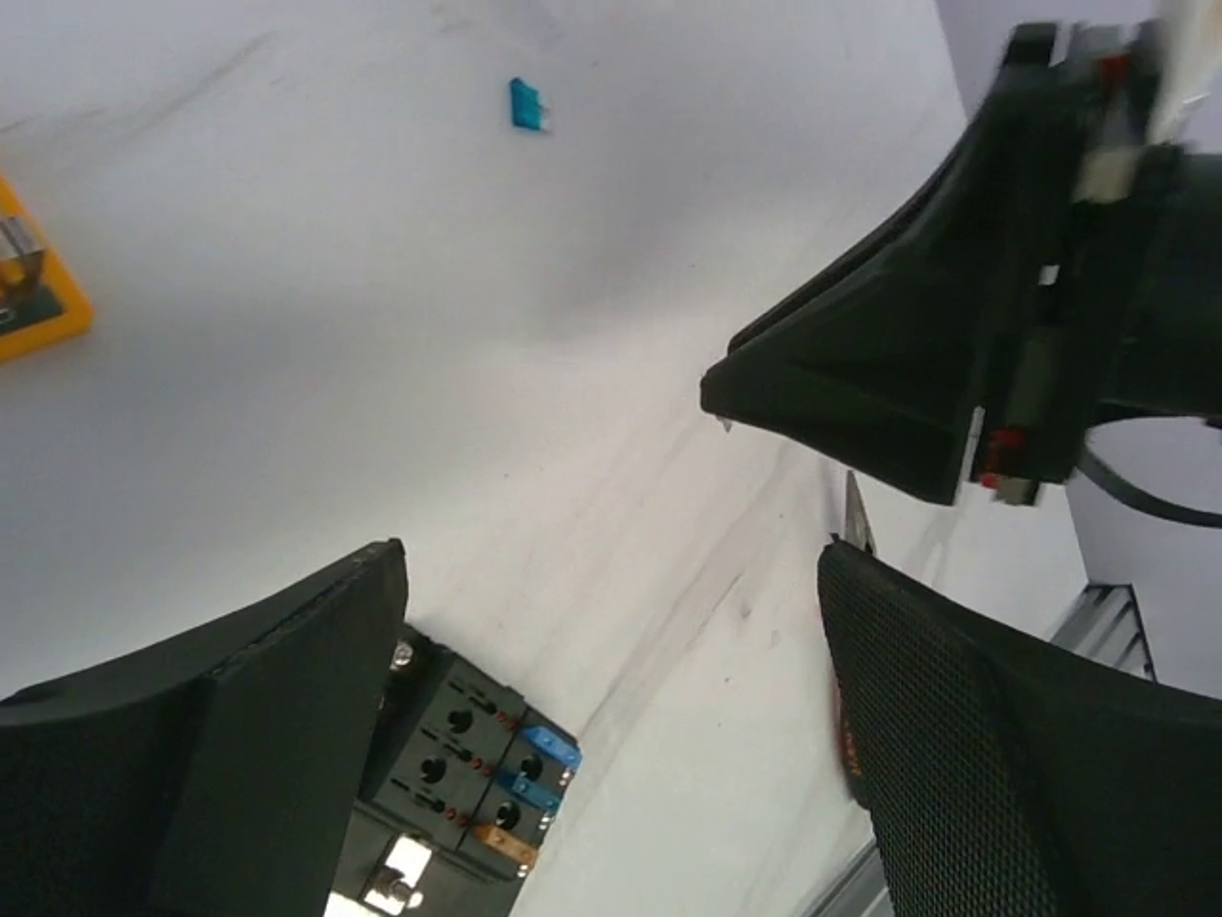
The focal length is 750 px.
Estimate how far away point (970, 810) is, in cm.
8.7
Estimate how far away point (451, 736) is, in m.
0.211
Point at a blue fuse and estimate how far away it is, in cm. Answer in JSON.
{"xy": [527, 113], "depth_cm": 29.0}
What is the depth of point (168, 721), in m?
0.074
